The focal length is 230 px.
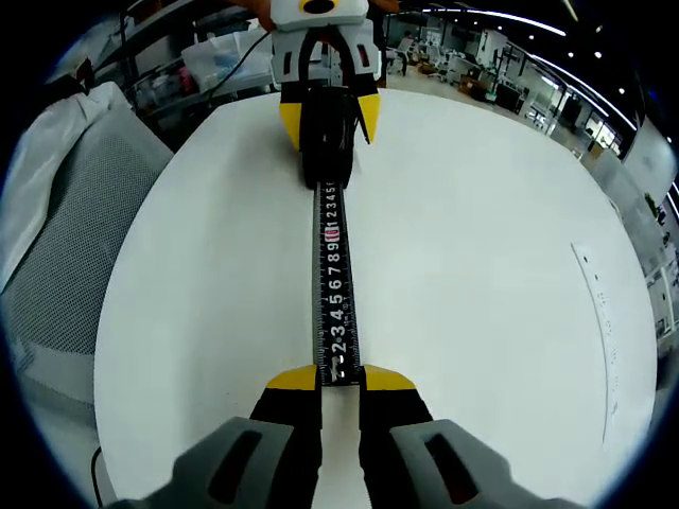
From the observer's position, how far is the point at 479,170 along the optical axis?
0.240m

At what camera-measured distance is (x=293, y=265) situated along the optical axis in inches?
6.43

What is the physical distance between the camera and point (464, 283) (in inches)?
6.21

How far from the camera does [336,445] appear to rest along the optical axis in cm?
10.1

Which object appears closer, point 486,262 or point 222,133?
point 486,262

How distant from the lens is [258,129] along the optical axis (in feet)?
0.915

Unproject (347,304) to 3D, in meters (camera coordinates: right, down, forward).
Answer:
(0.002, 0.026, 0.134)

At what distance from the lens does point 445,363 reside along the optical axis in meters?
0.128

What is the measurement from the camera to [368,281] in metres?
0.158

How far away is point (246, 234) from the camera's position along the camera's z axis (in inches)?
6.97

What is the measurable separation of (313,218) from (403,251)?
0.247 feet

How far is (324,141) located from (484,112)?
530 millimetres

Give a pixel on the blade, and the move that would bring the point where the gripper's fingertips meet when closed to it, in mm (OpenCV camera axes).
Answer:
(334,287), offset (-10, -46, 13)

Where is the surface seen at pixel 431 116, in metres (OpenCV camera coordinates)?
(0.159, -0.265, 0.324)

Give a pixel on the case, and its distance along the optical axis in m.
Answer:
[326, 134], 0.155 m

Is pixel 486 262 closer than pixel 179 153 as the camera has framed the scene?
Yes

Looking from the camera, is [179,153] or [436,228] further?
[179,153]

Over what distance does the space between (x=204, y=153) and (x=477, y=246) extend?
1.196 ft

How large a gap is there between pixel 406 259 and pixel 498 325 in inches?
3.63
